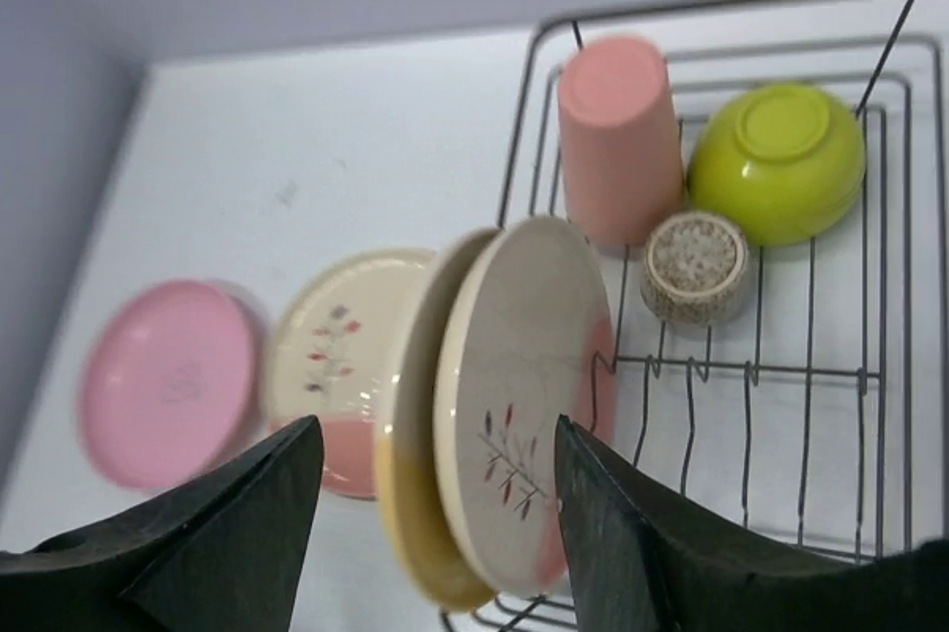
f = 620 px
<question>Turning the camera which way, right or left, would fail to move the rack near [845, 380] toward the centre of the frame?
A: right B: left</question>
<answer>B</answer>
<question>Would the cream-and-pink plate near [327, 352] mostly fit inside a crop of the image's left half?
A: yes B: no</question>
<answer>A</answer>
